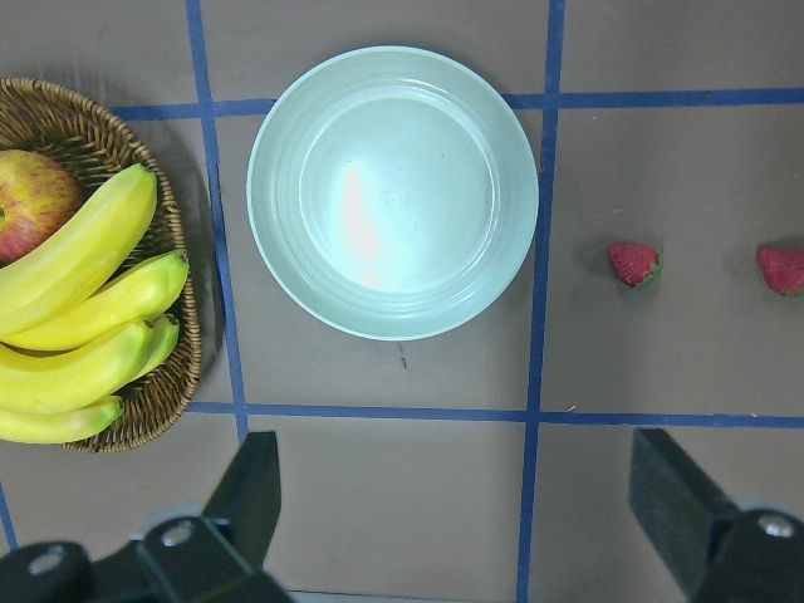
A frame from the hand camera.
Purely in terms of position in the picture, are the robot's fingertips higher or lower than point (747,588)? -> In the picture, the robot's fingertips appear higher than point (747,588).
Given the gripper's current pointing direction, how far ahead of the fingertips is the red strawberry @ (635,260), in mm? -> The forward offset of the red strawberry @ (635,260) from the gripper's fingertips along the approach axis is 248 mm.
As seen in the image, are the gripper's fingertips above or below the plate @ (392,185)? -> In the image, the gripper's fingertips are below the plate @ (392,185).
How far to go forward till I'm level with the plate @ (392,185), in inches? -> The axial distance from the jaws to the plate @ (392,185) is 10.7 in.
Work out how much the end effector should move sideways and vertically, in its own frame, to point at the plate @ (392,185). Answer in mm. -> To center the plate @ (392,185) on the tool axis, the gripper moves 31 mm left and 65 mm up.
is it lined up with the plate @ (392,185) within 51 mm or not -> No.
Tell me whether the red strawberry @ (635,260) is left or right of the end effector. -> Relative to the gripper, the red strawberry @ (635,260) is on the right.
